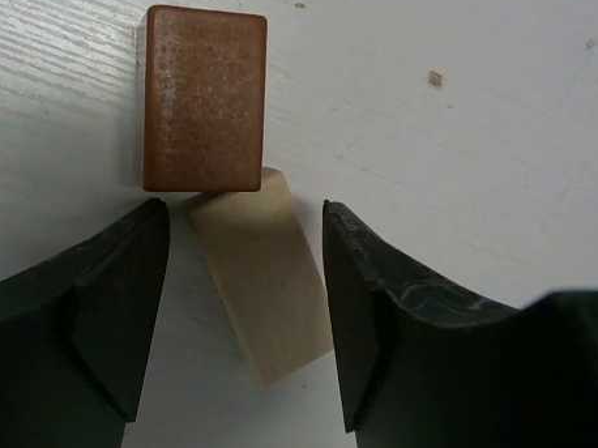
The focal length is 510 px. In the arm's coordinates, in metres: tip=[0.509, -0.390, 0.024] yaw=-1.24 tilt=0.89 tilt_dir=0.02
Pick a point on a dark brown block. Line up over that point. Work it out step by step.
Dark brown block: pixel (203, 85)
Where the gripper would land: (242, 212)
Error right in the picture ≈ -0.016 m
Error up in the picture ≈ 0.035 m
Picture right, in the arm's axes = (cos(yaw), sin(yaw)) = (cos(-1.24), sin(-1.24)) = (0.325, -0.946)
Picture up, in the arm's axes = (-sin(yaw), cos(yaw)) = (0.946, 0.325)
Move = error right × picture right + error up × picture up = -0.016 × (0.325, -0.946) + 0.035 × (0.946, 0.325) = (0.028, 0.027) m
New position = tip + move = (0.509, -0.390) + (0.028, 0.027) = (0.537, -0.363) m
Distance to move = √(0.028² + 0.027²) = 0.039 m
Lined up to begin with (within 0.02 m)? 0.039 ≥ 0.02, so no
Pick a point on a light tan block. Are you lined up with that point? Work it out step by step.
Light tan block: pixel (268, 294)
Where the gripper would land: (242, 212)
Error right in the picture ≈ 0.005 m
Error up in the picture ≈ -0.022 m
Picture right, in the arm's axes = (cos(yaw), sin(yaw)) = (cos(-1.24), sin(-1.24)) = (0.325, -0.946)
Picture up, in the arm's axes = (-sin(yaw), cos(yaw)) = (0.946, 0.325)
Move = error right × picture right + error up × picture up = 0.005 × (0.325, -0.946) + (-0.022) × (0.946, 0.325) = (-0.019, -0.012) m
New position = tip + move = (0.509, -0.390) + (-0.019, -0.012) = (0.490, -0.402) m
Distance to move = √((-0.019)² + (-0.012)²) = 0.022 m
Lined up (within 0.02 m)? 0.022 ≥ 0.02, so no
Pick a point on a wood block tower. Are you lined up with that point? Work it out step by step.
Wood block tower: pixel (205, 150)
Where the gripper would land: (242, 212)
Error right in the picture ≈ -0.016 m
Error up in the picture ≈ 0.019 m
Picture right, in the arm's axes = (cos(yaw), sin(yaw)) = (cos(-1.24), sin(-1.24)) = (0.325, -0.946)
Picture up, in the arm's axes = (-sin(yaw), cos(yaw)) = (0.946, 0.325)
Move = error right × picture right + error up × picture up = -0.016 × (0.325, -0.946) + 0.019 × (0.946, 0.325) = (0.013, 0.021) m
New position = tip + move = (0.509, -0.390) + (0.013, 0.021) = (0.522, -0.369) m
Distance to move = √(0.013² + 0.021²) = 0.025 m
Lined up (within 0.02 m)? 0.025 ≥ 0.02, so no
